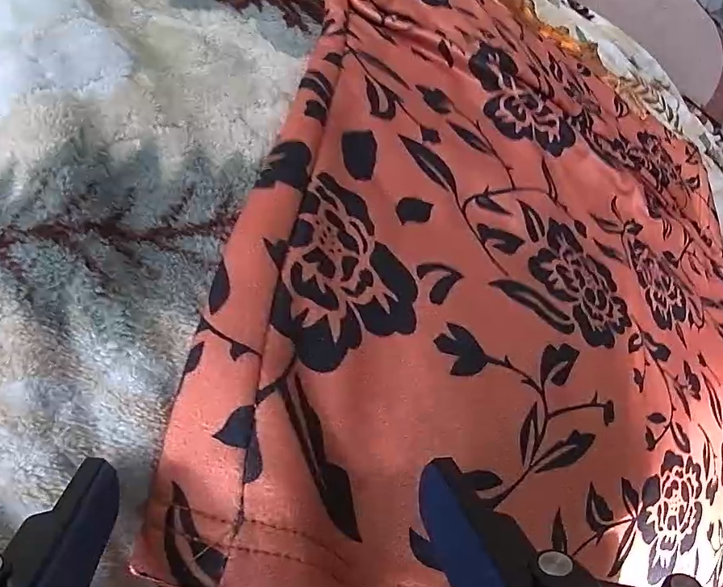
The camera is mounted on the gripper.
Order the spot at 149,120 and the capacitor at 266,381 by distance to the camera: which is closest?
capacitor not visible
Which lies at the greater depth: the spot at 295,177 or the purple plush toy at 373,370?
not in frame
